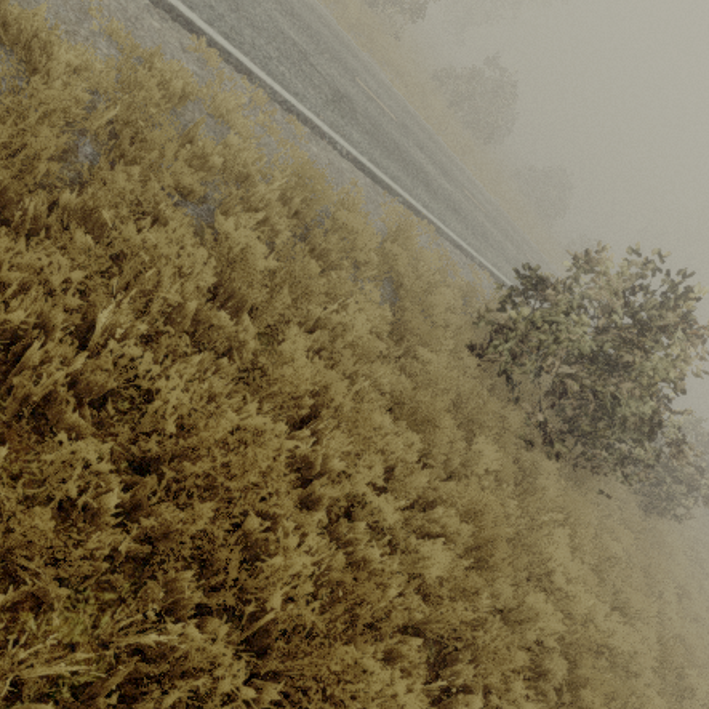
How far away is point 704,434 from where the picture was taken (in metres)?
20.9

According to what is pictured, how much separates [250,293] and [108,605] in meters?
2.83

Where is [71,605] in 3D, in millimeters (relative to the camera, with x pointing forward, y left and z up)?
(2495, 1477, -1313)

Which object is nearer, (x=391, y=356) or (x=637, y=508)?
(x=391, y=356)

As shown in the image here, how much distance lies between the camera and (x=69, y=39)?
15.9 ft

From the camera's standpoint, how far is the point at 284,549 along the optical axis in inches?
133

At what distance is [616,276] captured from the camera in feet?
28.4

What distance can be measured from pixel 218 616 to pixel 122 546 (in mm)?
880

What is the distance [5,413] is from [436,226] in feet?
35.4

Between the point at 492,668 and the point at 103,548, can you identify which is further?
the point at 492,668

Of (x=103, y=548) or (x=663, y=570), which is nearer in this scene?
(x=103, y=548)

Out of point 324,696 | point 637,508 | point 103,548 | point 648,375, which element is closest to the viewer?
point 103,548

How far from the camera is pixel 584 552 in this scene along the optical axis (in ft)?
27.0

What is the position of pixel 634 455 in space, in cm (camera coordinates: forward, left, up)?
(1058, -568, -210)

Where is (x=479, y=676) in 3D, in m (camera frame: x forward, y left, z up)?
(4.50, -1.14, -2.95)

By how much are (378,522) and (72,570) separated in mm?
3087

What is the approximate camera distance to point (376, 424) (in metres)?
4.61

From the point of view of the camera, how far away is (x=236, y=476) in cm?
334

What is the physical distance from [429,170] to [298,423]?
11.3 m

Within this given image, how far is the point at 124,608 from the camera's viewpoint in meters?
2.69

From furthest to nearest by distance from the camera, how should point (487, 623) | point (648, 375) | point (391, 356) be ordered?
point (648, 375), point (391, 356), point (487, 623)

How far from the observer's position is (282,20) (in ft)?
33.3

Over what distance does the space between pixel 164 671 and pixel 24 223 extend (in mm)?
2931
